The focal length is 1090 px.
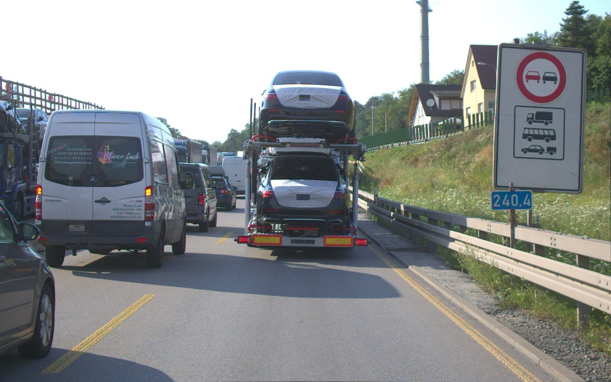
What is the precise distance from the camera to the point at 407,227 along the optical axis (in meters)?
31.0

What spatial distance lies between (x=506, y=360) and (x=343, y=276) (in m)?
8.42

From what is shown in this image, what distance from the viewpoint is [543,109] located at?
1507 cm

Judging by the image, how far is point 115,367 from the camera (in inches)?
344

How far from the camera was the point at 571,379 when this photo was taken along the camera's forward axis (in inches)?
316

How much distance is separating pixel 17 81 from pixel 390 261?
41.8 meters

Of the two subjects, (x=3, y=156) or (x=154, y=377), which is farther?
(x=3, y=156)

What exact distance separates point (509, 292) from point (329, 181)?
793cm

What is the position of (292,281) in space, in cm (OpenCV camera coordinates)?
(-16, 142, 1658)

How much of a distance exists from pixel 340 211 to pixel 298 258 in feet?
5.51

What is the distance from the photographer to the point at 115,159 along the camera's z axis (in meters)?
17.2

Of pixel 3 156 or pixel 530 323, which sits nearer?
pixel 530 323

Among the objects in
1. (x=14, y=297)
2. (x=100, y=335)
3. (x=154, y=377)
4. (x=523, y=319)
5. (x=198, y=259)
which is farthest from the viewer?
(x=198, y=259)

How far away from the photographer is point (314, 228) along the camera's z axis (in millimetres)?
22270

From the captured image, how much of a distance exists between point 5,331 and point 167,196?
33.4ft

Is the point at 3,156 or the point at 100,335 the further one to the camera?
the point at 3,156

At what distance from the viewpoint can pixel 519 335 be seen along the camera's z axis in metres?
10.5

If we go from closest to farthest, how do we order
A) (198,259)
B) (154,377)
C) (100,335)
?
(154,377), (100,335), (198,259)

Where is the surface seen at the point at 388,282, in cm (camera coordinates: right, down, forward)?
(129, 144, 1661)

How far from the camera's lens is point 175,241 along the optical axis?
19.2 meters

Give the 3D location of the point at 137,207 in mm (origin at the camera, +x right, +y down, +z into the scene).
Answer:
(-2606, 312, 17182)

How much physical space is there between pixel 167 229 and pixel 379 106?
15.6 ft

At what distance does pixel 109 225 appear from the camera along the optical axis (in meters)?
17.2
